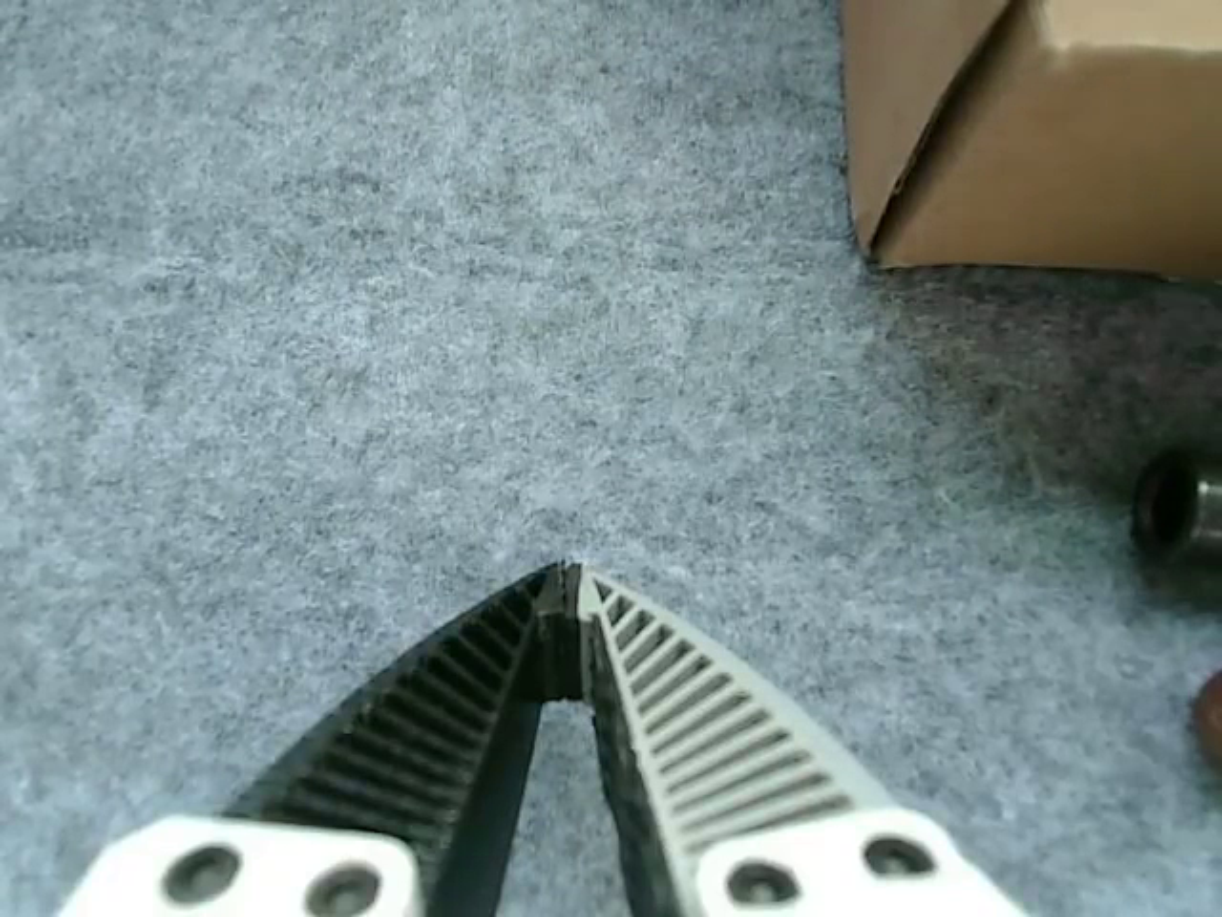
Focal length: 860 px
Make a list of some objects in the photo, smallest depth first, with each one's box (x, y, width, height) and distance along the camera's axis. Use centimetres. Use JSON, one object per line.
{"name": "brown cardboard box", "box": [842, 0, 380, 279], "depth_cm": 10.2}
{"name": "black cylinder", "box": [1132, 451, 90, 114], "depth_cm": 12.4}
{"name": "brown round object", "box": [1193, 671, 29, 97], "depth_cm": 12.5}

